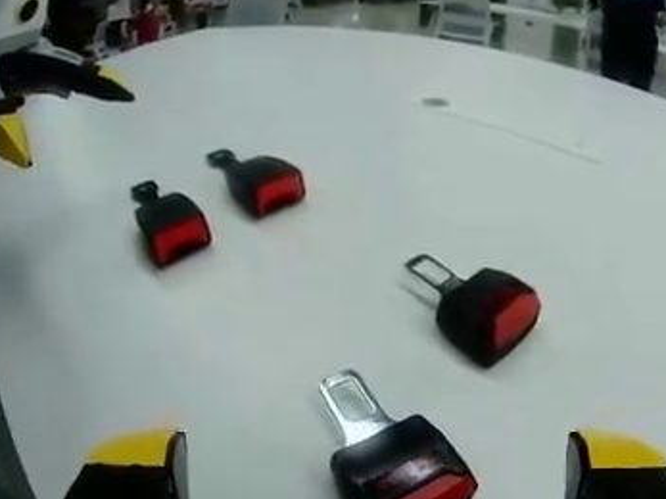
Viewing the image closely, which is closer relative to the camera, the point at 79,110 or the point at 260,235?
the point at 260,235

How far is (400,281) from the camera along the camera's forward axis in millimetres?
269

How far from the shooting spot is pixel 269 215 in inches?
13.51

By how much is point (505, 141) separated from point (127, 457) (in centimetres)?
49.0

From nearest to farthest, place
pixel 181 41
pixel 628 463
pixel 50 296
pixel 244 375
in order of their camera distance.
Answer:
pixel 628 463
pixel 244 375
pixel 50 296
pixel 181 41

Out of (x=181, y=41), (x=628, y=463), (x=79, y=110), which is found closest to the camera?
(x=628, y=463)

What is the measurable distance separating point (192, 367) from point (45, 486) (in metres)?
0.12

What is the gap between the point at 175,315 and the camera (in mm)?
256

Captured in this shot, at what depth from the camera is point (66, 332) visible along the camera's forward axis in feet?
0.81

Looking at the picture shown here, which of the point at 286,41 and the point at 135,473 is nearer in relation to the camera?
the point at 135,473

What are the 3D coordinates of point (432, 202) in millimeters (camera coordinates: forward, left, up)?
(346, -87, 42)

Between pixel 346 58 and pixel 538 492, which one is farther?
pixel 346 58

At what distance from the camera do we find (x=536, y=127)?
1.606 ft

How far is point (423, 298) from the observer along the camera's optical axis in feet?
0.84

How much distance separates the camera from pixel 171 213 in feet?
0.99

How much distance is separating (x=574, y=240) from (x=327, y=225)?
0.676 feet

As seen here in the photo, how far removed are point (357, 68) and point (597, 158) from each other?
50.8 centimetres

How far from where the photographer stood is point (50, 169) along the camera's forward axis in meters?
0.50

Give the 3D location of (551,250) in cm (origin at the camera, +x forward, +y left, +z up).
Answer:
(28.5, -17.0, 0.0)

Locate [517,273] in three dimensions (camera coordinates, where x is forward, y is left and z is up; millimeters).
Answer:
(266, -130, -16)

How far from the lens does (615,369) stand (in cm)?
19.3

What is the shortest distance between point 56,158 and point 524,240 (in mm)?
665

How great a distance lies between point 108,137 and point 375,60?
568mm
